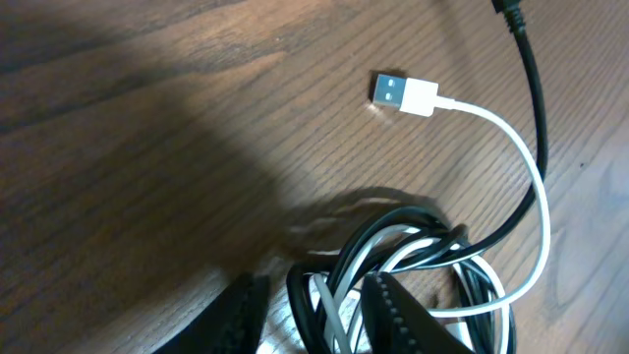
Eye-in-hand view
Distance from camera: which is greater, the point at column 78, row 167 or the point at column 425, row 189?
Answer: The point at column 425, row 189
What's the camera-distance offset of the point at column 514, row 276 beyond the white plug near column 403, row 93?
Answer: 0.048m
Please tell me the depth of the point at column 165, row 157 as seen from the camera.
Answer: 0.105m
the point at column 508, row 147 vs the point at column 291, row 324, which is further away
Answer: The point at column 508, row 147
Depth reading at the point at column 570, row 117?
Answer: 0.215m
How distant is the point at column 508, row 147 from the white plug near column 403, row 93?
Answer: 0.089m
